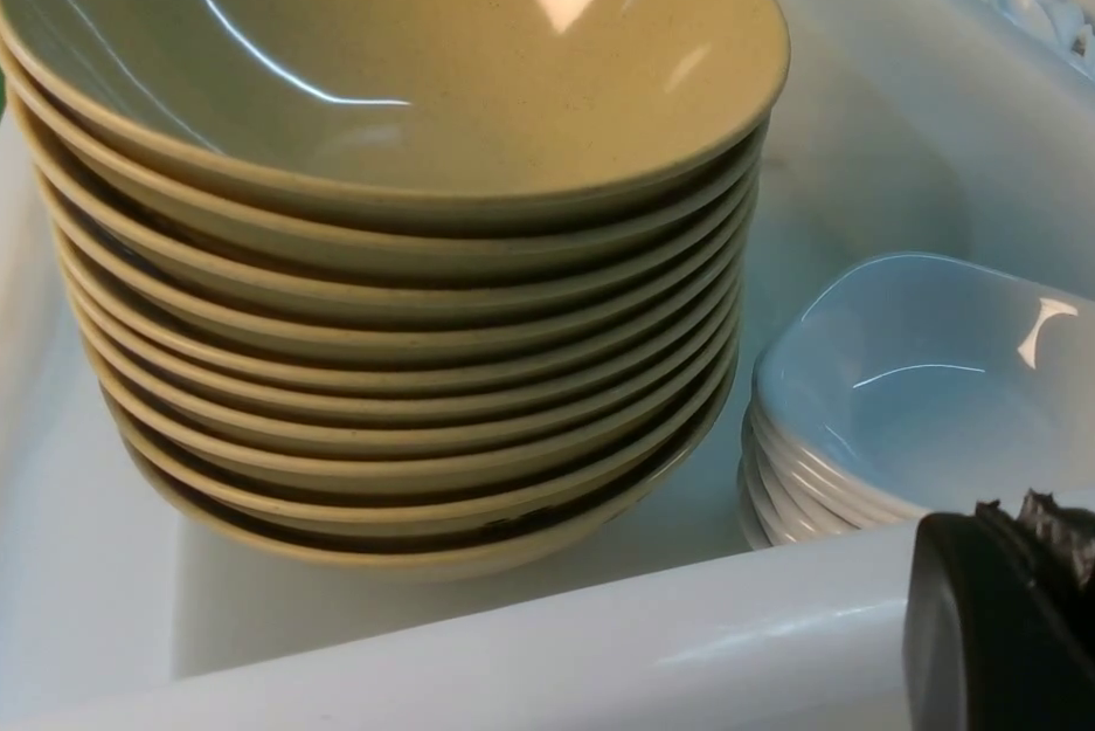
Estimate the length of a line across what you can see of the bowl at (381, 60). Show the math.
True size ≈ 18.9 cm
Opposite edges: (20, 61), (787, 61)
Size in the image = 787 - 20 = 767 px
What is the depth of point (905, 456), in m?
0.340
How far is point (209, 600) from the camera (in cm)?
36.9
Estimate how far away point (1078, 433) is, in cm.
33.6
